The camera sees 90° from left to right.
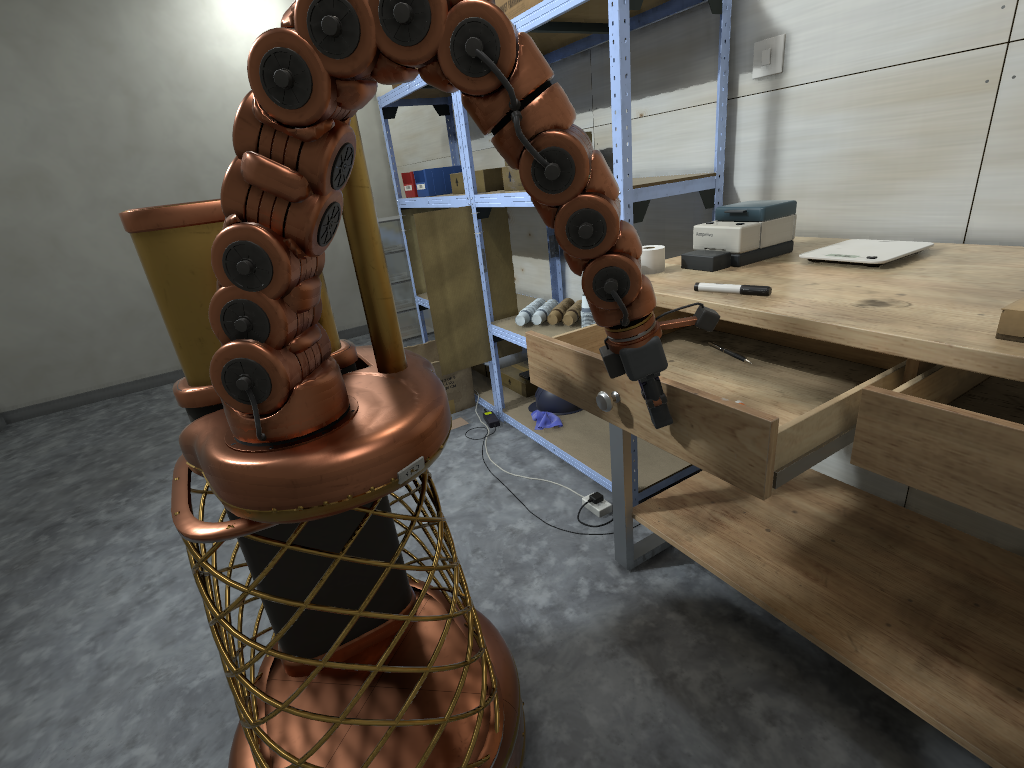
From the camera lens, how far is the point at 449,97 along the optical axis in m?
2.780

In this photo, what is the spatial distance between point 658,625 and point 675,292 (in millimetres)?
851

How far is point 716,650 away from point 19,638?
196.1 centimetres

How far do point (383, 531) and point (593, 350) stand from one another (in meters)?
0.582

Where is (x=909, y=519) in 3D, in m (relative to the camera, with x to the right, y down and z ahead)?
(0.986, 0.336, 1.264)

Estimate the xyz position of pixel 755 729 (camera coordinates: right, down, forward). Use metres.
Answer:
(0.498, 0.706, 1.042)

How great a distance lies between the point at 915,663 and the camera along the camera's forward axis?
92.6cm

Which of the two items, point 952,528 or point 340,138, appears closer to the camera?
point 340,138

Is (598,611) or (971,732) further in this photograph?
(598,611)

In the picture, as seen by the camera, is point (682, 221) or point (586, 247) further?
point (682, 221)

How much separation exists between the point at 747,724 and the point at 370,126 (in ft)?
13.385

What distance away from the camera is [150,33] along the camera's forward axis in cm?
302.7

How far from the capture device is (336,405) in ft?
2.281

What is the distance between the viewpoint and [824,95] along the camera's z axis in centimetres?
125.5

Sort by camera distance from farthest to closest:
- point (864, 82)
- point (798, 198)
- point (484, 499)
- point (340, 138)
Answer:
point (484, 499), point (798, 198), point (864, 82), point (340, 138)

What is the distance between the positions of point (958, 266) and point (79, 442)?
3726 mm

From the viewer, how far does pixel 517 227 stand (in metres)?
2.621

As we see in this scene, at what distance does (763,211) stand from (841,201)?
1.134 feet

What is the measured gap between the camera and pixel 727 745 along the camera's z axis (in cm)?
102.0

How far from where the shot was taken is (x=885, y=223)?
1223 mm

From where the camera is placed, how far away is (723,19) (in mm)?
1361

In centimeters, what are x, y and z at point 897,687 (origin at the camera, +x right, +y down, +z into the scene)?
(67.3, 53.0, 89.0)

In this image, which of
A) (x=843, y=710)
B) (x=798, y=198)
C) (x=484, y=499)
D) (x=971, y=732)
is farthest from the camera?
(x=484, y=499)
